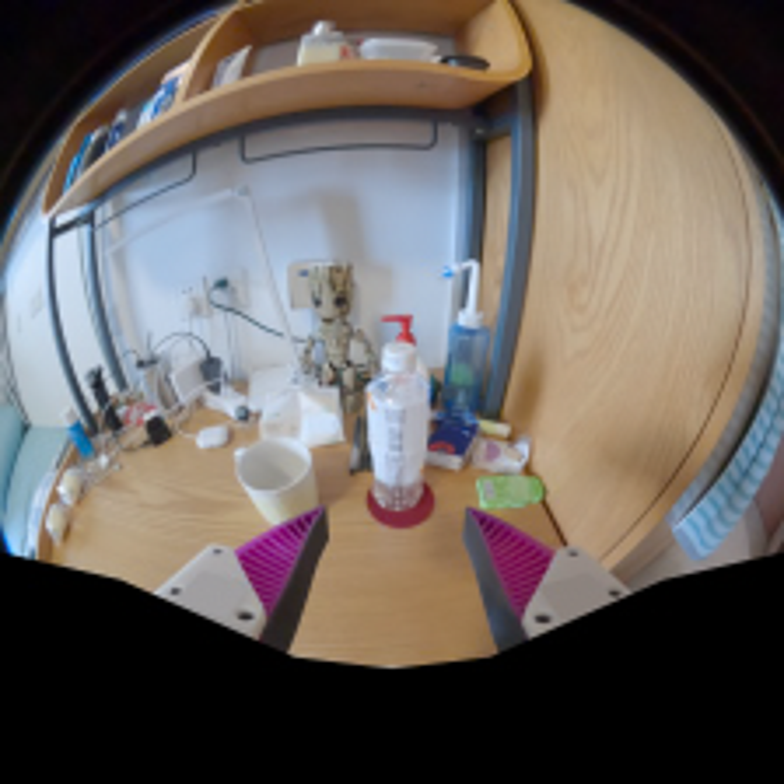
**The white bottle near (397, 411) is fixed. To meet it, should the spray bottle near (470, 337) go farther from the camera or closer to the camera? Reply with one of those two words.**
closer

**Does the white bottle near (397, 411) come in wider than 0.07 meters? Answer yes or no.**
No

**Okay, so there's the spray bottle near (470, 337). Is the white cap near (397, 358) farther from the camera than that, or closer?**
closer

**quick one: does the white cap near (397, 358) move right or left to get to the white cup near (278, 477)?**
left

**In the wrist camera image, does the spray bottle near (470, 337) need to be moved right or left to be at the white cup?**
left

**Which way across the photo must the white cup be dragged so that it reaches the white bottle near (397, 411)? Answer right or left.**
right

